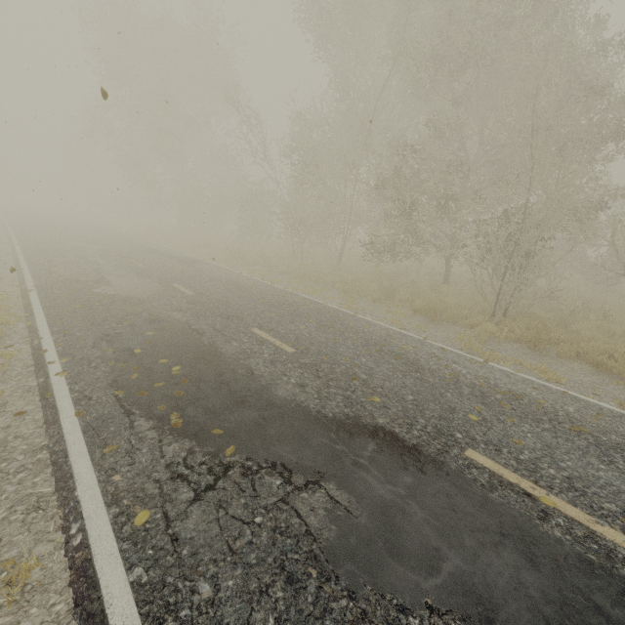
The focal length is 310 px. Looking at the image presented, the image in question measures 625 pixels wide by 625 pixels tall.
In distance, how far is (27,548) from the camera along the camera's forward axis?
8.73ft

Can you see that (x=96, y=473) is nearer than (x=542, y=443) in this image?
Yes

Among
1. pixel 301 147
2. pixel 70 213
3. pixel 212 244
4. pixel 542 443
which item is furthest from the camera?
pixel 70 213

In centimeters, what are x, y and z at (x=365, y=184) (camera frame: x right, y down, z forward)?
(267, -643, 1566)

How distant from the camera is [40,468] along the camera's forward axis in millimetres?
3432

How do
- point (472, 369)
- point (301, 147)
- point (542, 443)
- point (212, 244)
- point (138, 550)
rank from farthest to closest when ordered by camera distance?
point (212, 244), point (301, 147), point (472, 369), point (542, 443), point (138, 550)

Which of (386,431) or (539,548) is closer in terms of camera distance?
(539,548)

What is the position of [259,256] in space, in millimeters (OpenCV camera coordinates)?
(-3052, -3220, 17922)

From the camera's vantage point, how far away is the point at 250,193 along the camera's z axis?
2408 cm

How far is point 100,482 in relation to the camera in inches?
125

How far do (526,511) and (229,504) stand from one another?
9.84 feet

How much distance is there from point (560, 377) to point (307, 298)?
7245 mm

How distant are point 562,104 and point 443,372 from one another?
12046 mm

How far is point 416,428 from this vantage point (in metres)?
4.31

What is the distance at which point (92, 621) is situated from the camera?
2191 mm

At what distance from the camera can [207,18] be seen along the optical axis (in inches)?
984

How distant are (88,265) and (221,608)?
1386 cm

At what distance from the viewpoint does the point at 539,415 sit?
4.98 metres

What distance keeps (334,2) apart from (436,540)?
2055 centimetres

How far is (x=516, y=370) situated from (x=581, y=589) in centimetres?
487

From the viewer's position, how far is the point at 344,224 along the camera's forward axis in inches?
732

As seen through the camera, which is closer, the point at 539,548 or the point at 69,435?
the point at 539,548
